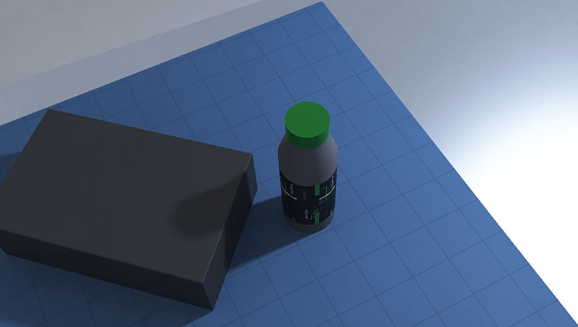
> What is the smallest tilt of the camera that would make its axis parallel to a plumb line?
33 degrees
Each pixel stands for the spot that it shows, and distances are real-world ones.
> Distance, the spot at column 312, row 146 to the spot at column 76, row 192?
0.187 meters
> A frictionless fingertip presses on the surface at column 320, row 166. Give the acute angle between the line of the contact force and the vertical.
71 degrees
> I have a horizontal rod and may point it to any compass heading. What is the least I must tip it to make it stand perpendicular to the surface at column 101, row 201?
90 degrees
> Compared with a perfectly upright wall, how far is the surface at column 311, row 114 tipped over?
90 degrees
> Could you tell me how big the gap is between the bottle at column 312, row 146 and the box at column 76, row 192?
0.025 meters
